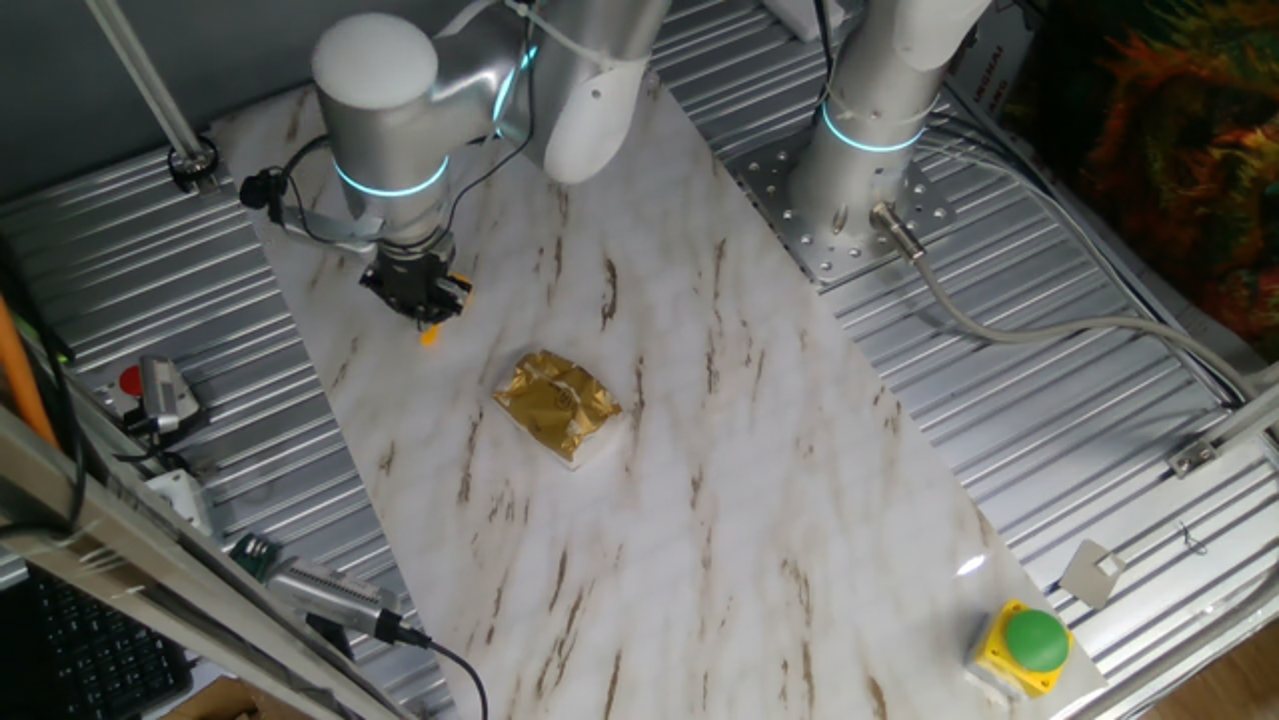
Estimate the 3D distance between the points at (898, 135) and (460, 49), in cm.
55.0
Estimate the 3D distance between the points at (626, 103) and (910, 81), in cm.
38.0
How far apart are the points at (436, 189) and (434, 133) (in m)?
0.08
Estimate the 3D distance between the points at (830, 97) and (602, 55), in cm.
44.3
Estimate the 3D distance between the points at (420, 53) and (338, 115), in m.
0.09
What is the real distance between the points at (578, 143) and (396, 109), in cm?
14.7
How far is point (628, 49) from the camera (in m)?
0.73
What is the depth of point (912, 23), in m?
0.91
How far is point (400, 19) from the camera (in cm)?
69.4
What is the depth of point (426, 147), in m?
0.78
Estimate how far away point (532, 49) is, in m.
0.77
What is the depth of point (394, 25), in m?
0.69
